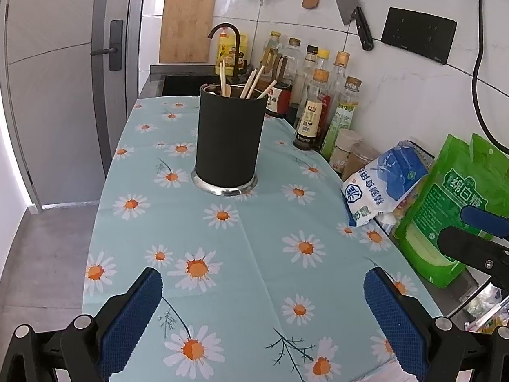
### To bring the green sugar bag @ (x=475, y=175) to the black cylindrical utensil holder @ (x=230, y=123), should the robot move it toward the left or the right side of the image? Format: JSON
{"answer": "left"}

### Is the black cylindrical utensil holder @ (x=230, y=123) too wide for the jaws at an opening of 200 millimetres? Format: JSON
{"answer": false}

